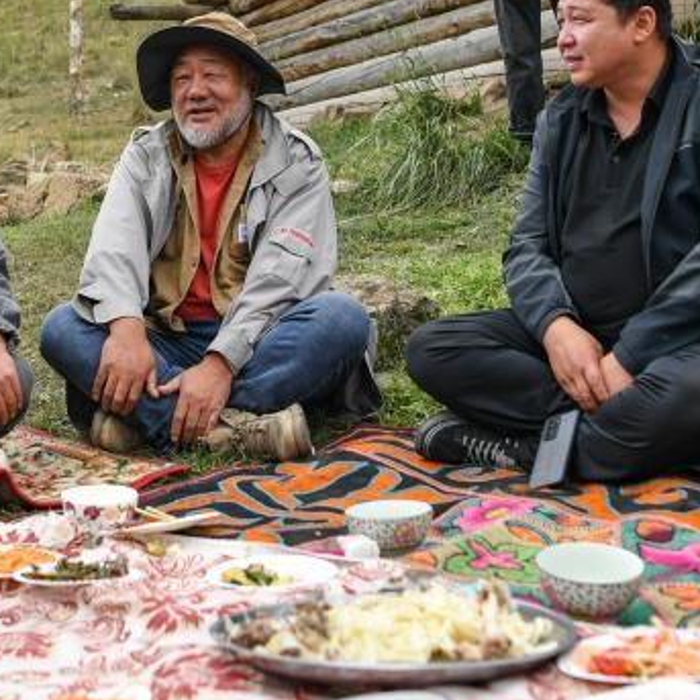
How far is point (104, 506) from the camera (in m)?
3.484
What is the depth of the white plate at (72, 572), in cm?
284.4
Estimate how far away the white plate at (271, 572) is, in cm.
290.1
